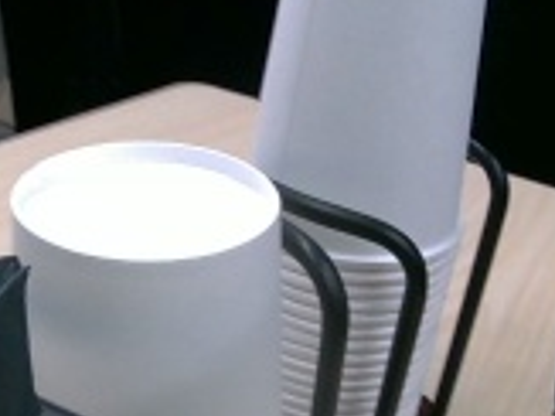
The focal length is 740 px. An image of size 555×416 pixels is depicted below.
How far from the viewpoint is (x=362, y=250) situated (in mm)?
215

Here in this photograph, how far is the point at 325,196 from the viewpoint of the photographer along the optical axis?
211mm

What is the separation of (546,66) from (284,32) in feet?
2.313

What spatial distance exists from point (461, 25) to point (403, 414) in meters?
0.131

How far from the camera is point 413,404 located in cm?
26.2

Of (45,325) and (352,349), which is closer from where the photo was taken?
(45,325)

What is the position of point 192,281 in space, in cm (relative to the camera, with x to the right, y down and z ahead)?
(-1.5, 1.3, 13.0)

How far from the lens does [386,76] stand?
199mm

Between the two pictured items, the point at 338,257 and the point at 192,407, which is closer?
the point at 192,407

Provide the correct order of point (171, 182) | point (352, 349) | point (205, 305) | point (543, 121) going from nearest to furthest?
point (205, 305) → point (171, 182) → point (352, 349) → point (543, 121)

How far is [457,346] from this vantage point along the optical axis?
0.277 m

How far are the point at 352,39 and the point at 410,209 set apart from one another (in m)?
0.051

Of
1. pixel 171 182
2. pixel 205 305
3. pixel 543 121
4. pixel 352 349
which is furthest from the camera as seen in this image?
pixel 543 121

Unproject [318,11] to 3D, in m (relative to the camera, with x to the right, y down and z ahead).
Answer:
(0.010, -0.051, 0.199)

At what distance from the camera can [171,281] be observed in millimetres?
129

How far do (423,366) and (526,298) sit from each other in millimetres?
181

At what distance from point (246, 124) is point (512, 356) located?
0.327 m

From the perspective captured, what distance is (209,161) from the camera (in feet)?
0.552

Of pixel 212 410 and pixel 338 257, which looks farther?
pixel 338 257

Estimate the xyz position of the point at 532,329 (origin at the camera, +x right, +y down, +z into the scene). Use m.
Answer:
(0.131, 0.063, 0.388)

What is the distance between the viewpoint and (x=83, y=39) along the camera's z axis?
4.477 ft

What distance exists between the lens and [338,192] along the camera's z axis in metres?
0.210

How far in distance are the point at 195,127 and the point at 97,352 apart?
48.1 cm
